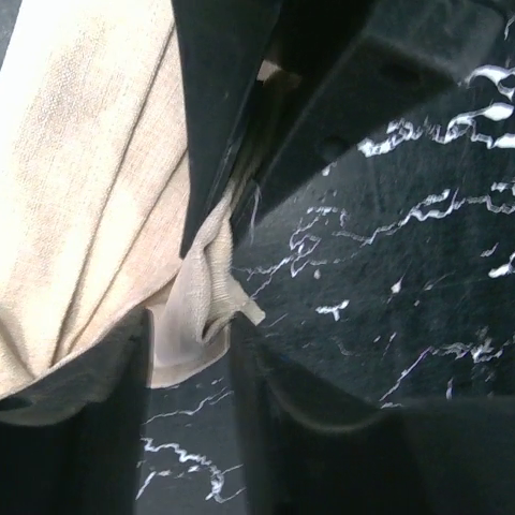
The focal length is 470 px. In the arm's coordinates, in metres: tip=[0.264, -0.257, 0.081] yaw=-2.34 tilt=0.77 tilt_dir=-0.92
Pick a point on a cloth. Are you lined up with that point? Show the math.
Cloth: at (62, 204)
Where the gripper would land if lowered straight down: (188, 316)
Error right in the image ~ -0.045 m
Error up in the image ~ 0.036 m
Image right, in the arm's axes = (cos(yaw), sin(yaw)) = (cos(-2.34), sin(-2.34)) = (-0.696, -0.718)
Image up, in the arm's axes = (-sin(yaw), cos(yaw)) = (0.718, -0.696)
Move = error right * image right + error up * image up = -0.045 * (-0.696, -0.718) + 0.036 * (0.718, -0.696) = (0.057, 0.007) m
Target = tip + move = (0.264, -0.257) + (0.057, 0.007) = (0.321, -0.250) m
Distance to move = sqrt(0.057**2 + 0.007**2) = 0.057 m
Lined up (within 0.02 m)? 0.057 >= 0.02, so no
